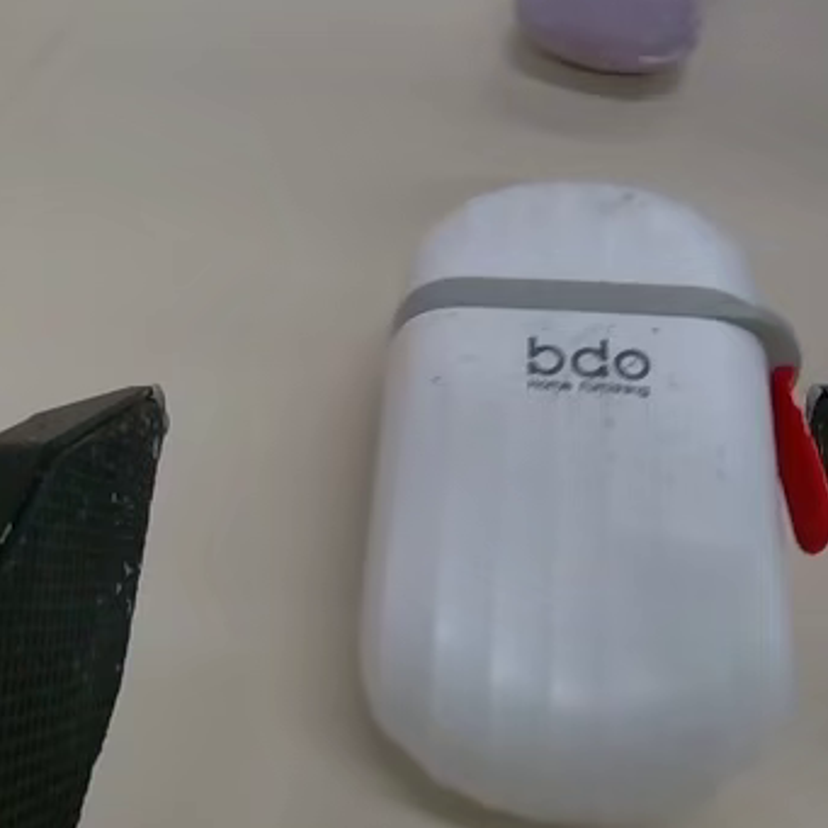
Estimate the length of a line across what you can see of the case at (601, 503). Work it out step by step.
Actual size ≈ 10.2 cm
Opposite edges: (569, 823), (633, 187)
Apparent size = √((633 - 569)² + (823 - 187)²) = 639 px
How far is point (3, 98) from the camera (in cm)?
24.4
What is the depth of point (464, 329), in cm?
14.9
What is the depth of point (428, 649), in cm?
12.3
